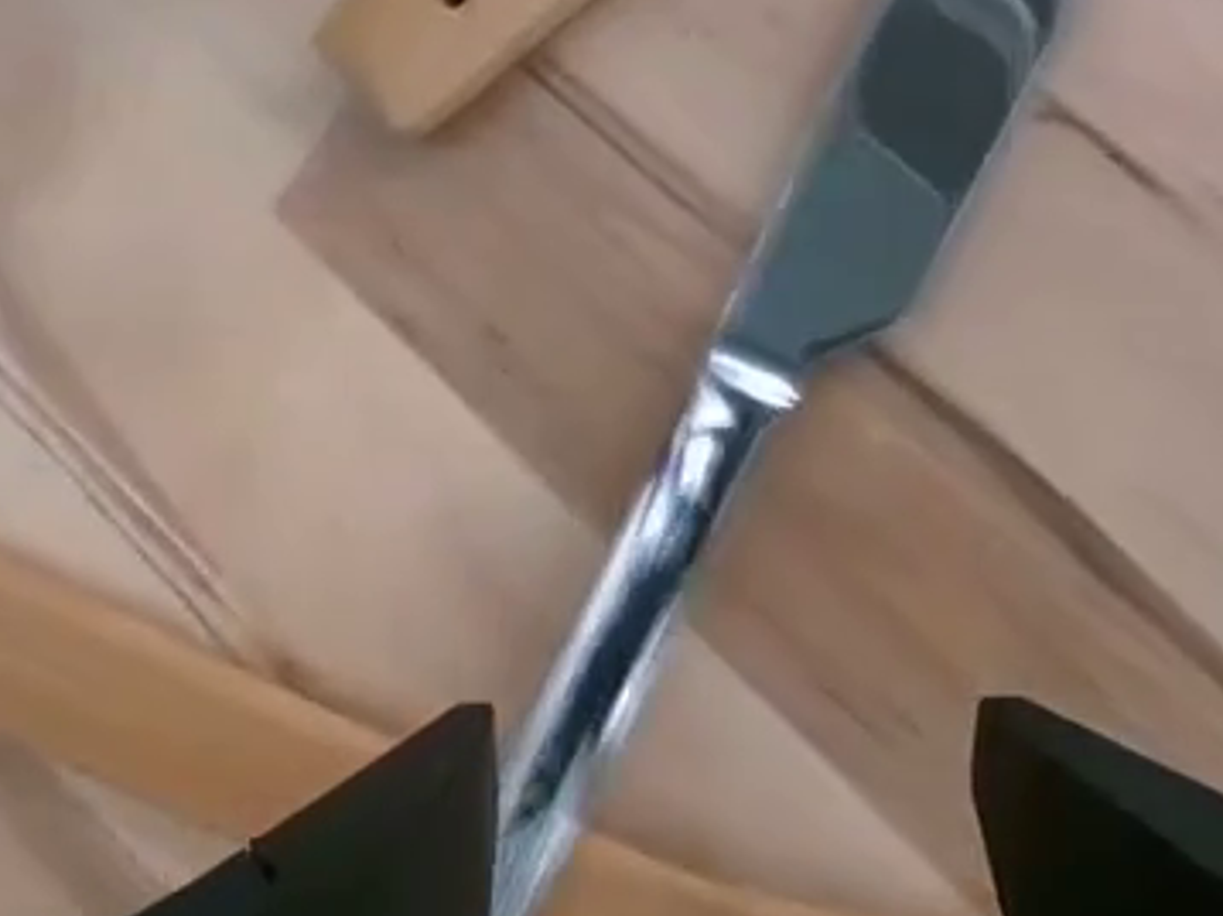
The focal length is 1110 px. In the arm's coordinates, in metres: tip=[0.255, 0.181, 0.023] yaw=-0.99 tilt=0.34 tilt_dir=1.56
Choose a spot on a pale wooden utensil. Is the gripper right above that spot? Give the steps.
Pale wooden utensil: at (49, 688)
Where the gripper would land: (800, 657)
Gap right in the image ≈ -0.113 m
Gap up in the image ≈ -0.012 m
Image right, in the arm's axes = (cos(yaw), sin(yaw)) = (cos(-0.99), sin(-0.99)) = (0.549, -0.836)
Image up, in the arm's axes = (-sin(yaw), cos(yaw)) = (0.836, 0.549)
Move = gap right × image right + gap up × image up = -0.113 × (0.549, -0.836) + (-0.012) × (0.836, 0.549) = (-0.072, 0.088) m
Target = tip + move = (0.255, 0.181) + (-0.072, 0.088) = (0.183, 0.269) m
Distance to move = √((-0.072)² + 0.088²) = 0.114 m
Lined up (within 0.02 m)? 0.114 ≥ 0.02, so no
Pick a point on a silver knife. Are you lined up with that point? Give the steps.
Silver knife: at (712, 480)
Where the gripper would land: (800, 657)
Gap right in the image ≈ -0.012 m
Gap up in the image ≈ 0.022 m
Image right, in the arm's axes = (cos(yaw), sin(yaw)) = (cos(-0.99), sin(-0.99)) = (0.549, -0.836)
Image up, in the arm's axes = (-sin(yaw), cos(yaw)) = (0.836, 0.549)
Move = gap right × image right + gap up × image up = -0.012 × (0.549, -0.836) + 0.022 × (0.836, 0.549) = (0.012, 0.022) m
Target = tip + move = (0.255, 0.181) + (0.012, 0.022) = (0.267, 0.203) m
Distance to move = √(0.012² + 0.022²) = 0.025 m
Lined up (within 0.02 m)? 0.025 ≥ 0.02, so no
